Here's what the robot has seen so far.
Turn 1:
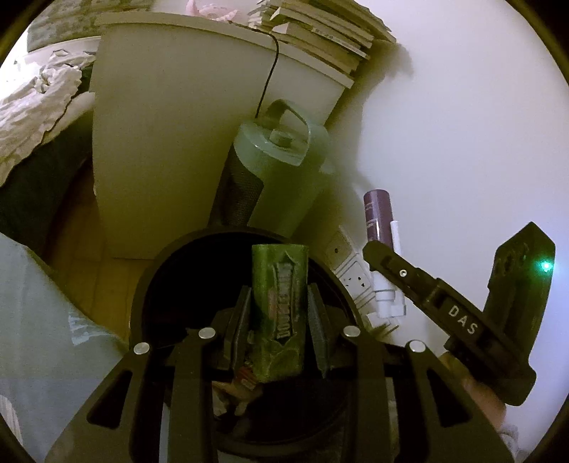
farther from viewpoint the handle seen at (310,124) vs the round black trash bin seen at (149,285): the handle
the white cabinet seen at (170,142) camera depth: 41.4 centimetres
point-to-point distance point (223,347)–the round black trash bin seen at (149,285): 14.8 centimetres
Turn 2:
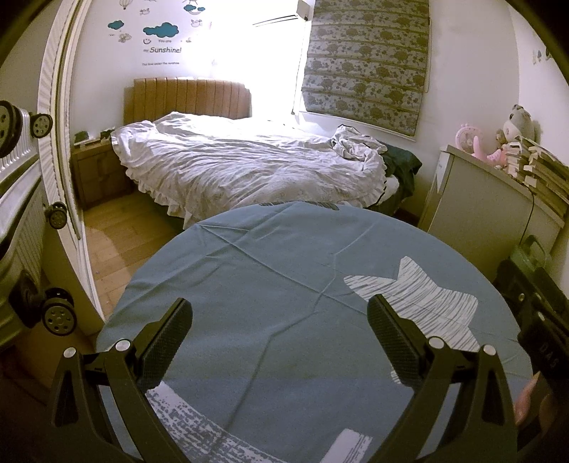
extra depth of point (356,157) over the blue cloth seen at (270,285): 112.5 centimetres
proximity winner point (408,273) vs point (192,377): point (192,377)
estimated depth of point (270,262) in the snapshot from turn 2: 25.9 centimetres
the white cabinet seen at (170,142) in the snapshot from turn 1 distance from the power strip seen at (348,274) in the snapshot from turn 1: 49.7 centimetres
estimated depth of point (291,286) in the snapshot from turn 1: 10.7 centimetres
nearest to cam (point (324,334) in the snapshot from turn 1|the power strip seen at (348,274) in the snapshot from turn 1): point (324,334) in the snapshot from turn 1
